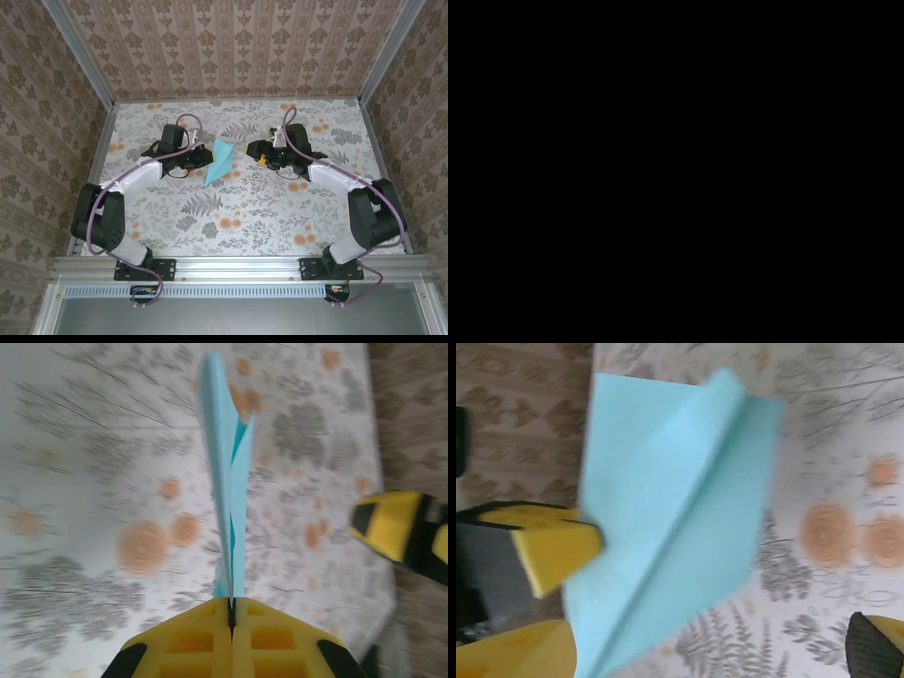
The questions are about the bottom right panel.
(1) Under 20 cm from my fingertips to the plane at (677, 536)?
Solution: yes
